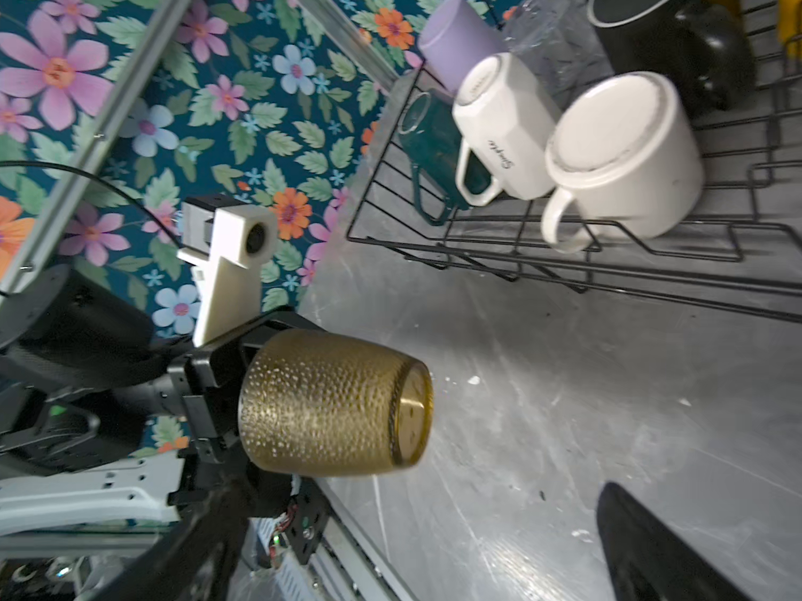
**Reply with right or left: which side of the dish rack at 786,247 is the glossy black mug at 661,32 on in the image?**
Left

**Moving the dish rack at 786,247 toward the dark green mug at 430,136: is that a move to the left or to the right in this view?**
Left

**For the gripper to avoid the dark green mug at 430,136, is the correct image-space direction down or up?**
Down

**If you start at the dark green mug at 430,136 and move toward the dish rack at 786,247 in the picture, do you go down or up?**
Down

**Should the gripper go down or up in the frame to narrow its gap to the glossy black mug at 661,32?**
Up

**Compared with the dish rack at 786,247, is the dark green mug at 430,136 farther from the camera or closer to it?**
Farther

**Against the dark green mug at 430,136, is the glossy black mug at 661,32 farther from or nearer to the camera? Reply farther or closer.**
Closer

